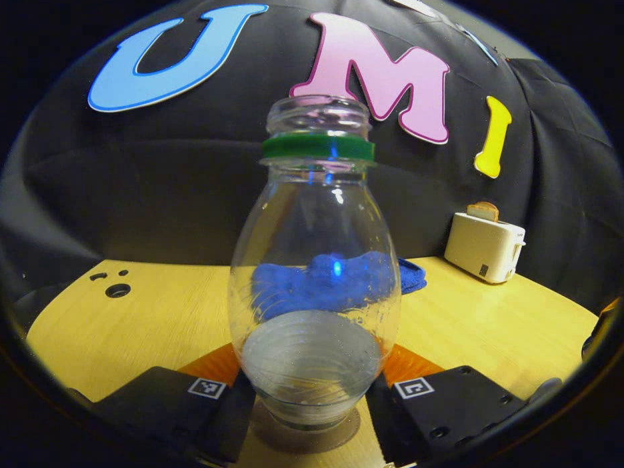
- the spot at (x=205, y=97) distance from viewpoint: 0.10 meters.
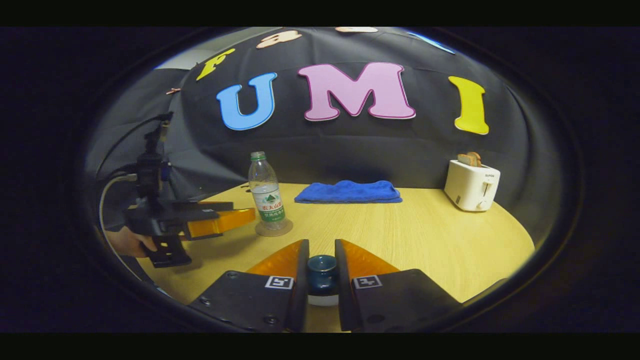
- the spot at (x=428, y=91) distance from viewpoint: 0.37 meters.
